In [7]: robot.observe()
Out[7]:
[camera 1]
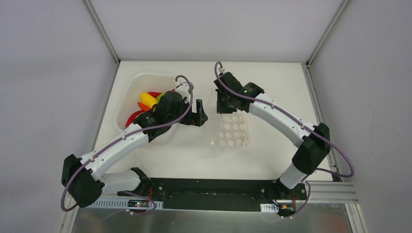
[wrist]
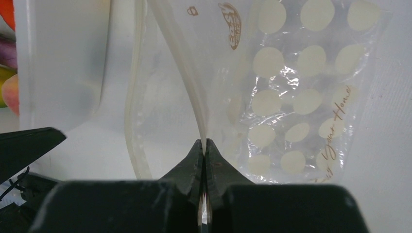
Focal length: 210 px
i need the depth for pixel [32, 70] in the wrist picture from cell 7 About 18.9 centimetres from the camera.
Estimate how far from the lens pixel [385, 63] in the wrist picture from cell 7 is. 24.3 centimetres.
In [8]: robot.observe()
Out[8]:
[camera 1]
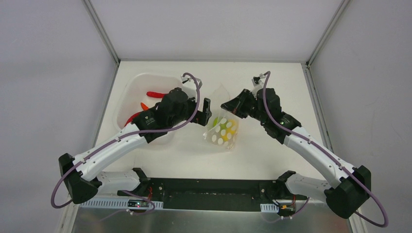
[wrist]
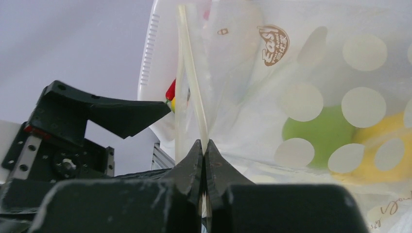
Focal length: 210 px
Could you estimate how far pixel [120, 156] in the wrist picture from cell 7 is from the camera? Approximately 38.0 centimetres.
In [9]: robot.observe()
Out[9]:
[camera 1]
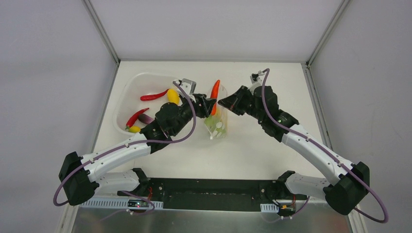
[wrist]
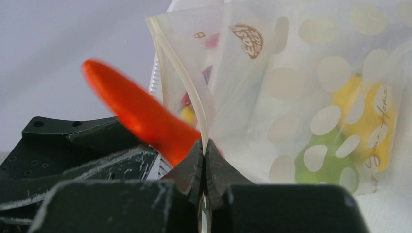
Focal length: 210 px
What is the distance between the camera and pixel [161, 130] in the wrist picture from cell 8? It's about 48.3 centimetres away.
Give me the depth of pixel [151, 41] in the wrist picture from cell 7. Looks like 30.9 centimetres.
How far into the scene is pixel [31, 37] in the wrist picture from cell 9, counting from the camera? 58.8 centimetres from the camera.
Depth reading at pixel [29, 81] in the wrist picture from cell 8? I'd say 59.7 centimetres.
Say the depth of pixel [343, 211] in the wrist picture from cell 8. 3.0 centimetres from the camera.
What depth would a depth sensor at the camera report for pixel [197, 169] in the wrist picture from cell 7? Roughly 9.2 centimetres.
